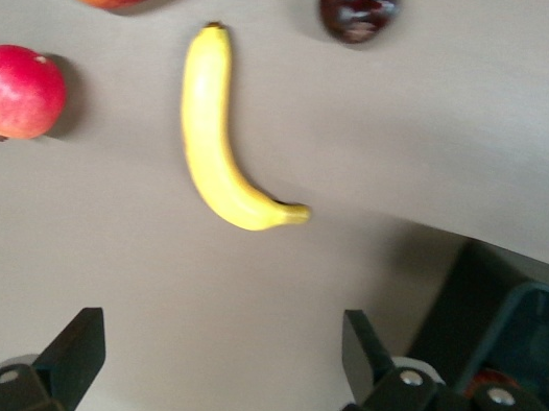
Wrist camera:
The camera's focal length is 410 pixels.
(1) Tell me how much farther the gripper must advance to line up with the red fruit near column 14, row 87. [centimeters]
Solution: Roughly 16.5 cm ahead of the tips.
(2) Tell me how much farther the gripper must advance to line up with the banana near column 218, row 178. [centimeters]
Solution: Roughly 18.7 cm ahead of the tips.
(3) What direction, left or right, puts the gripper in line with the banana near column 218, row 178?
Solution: left
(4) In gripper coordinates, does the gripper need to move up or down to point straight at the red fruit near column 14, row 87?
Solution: Shift up.
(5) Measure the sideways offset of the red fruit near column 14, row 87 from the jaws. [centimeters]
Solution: It's 17.6 cm left.
